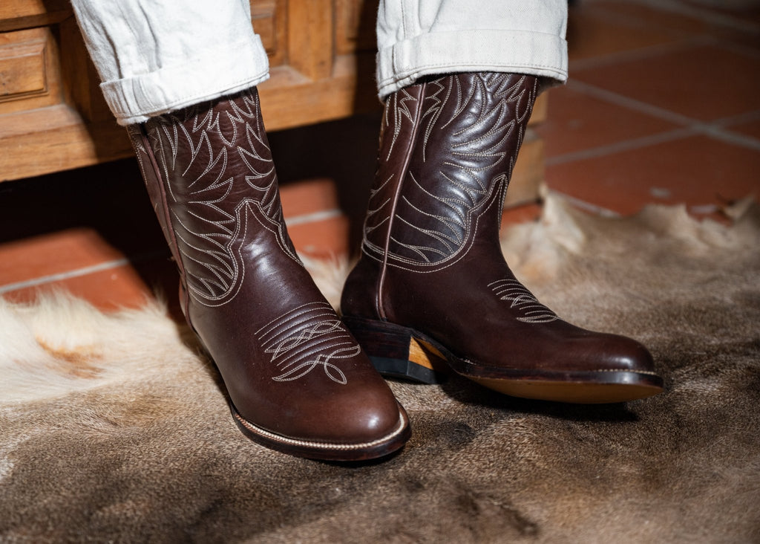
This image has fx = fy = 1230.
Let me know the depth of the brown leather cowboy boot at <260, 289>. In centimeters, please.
107.6cm

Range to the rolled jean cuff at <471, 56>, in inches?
43.0in

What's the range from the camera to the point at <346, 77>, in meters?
1.419m

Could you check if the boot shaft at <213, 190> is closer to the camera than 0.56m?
No

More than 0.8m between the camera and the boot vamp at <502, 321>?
Yes

